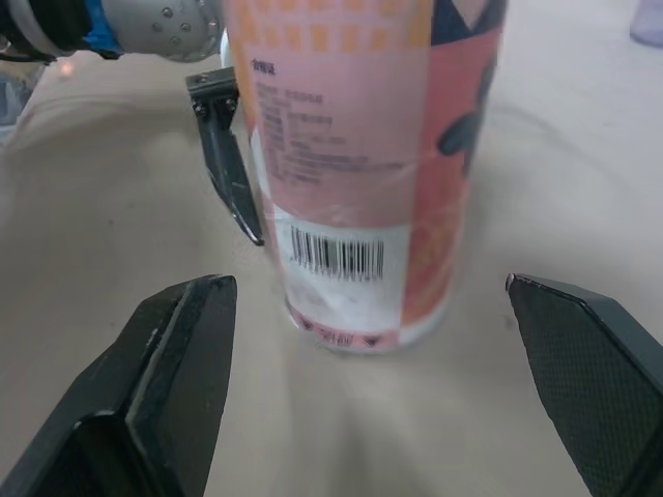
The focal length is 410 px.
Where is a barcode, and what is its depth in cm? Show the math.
Pixel: (339, 259)
Edge pixels: (293, 250), (382, 263)
Apparent span = √((382 - 293)² + (263 - 250)²) = 90 px
Physical span ≈ 2.4 cm
Distance = focal length × physical span / apparent span = 410 × 2.4 / 90 = 10.9 cm
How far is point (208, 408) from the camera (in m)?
0.074
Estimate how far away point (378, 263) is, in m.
0.107
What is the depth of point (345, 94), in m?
0.077
